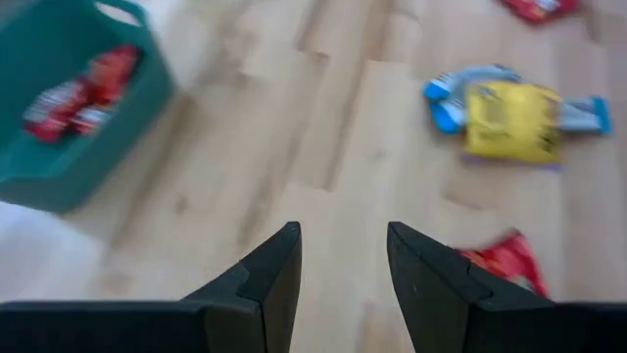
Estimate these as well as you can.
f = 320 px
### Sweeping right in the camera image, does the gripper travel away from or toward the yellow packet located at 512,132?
Toward

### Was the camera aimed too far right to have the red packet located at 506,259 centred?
No

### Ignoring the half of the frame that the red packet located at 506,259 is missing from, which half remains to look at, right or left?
Right

